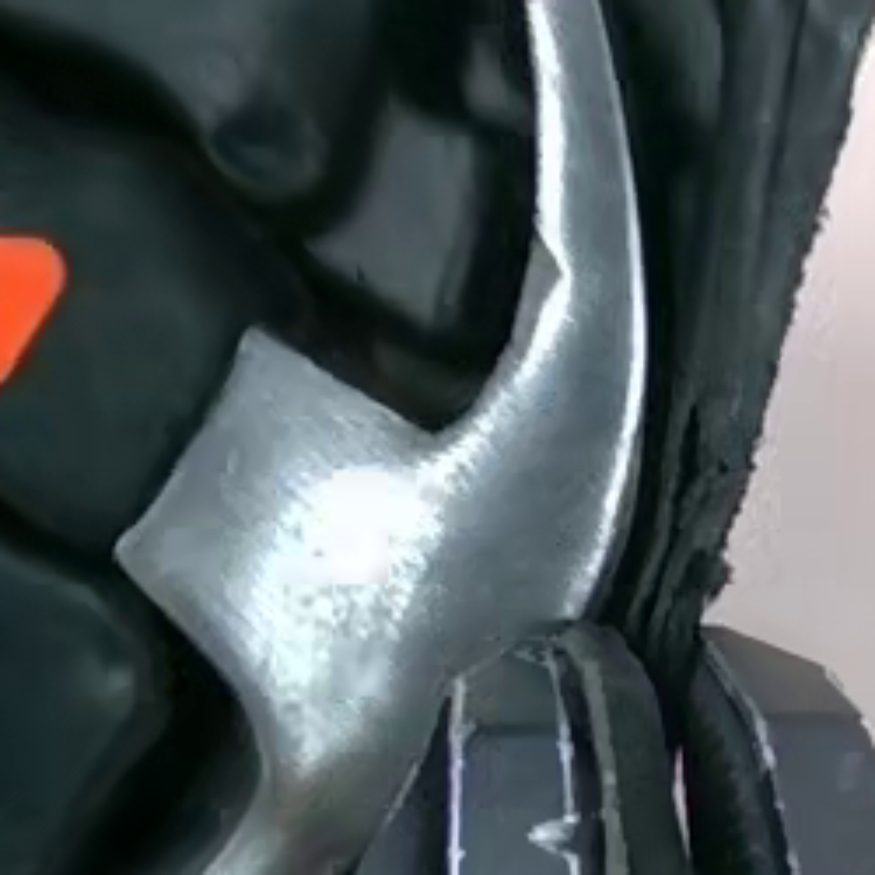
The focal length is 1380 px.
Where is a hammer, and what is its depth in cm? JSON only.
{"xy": [348, 554], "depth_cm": 10.3}
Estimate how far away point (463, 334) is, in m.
0.105
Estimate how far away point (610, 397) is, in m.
0.098
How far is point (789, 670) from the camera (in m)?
0.089
